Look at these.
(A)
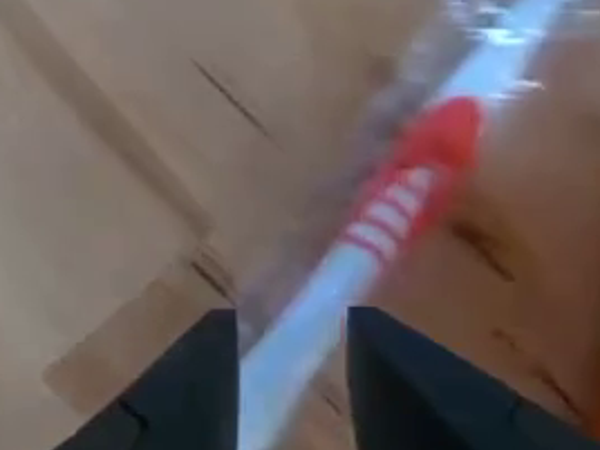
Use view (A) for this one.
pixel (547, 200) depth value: 15.2 centimetres
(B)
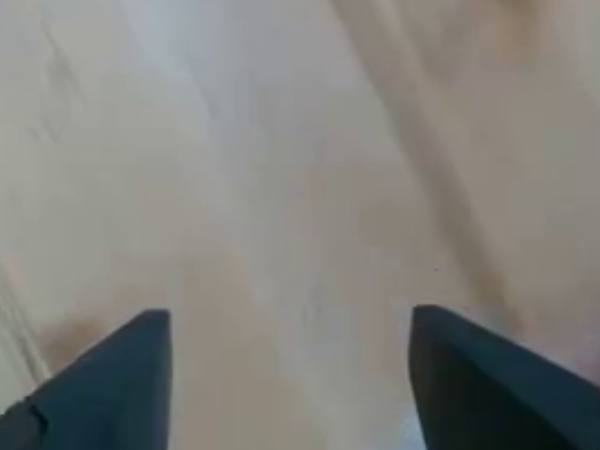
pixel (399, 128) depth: 13.9 centimetres
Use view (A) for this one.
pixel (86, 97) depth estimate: 13.1 centimetres
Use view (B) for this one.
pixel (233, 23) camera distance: 13.5 centimetres
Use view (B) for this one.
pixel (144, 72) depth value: 13.5 centimetres
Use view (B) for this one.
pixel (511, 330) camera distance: 14.3 centimetres
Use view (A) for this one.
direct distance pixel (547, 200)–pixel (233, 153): 6.5 centimetres
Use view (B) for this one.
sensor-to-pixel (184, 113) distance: 13.6 centimetres
